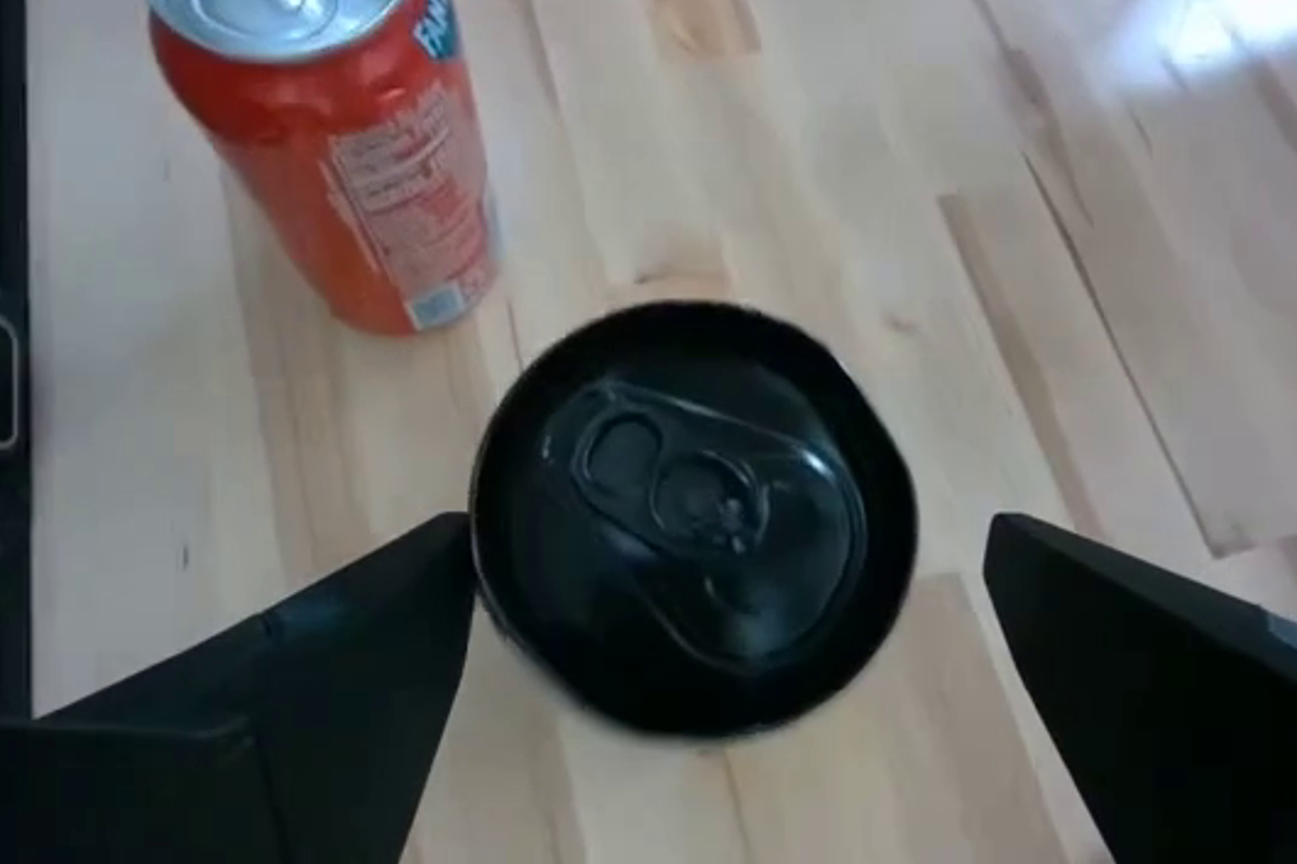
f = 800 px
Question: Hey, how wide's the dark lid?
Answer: roughly 0.054 m

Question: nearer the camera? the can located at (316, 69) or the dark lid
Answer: the dark lid

